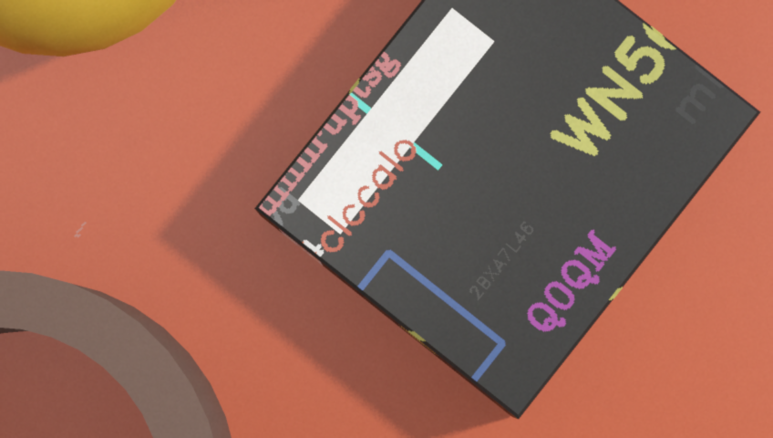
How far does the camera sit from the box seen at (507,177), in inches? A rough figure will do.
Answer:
19 inches
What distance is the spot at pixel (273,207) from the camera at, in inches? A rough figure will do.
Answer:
19 inches
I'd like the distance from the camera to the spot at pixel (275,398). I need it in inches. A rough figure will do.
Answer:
20 inches
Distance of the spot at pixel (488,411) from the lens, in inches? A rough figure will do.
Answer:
20 inches
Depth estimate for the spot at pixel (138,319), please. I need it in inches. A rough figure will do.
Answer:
18 inches
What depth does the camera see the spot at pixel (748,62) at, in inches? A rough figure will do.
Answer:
20 inches
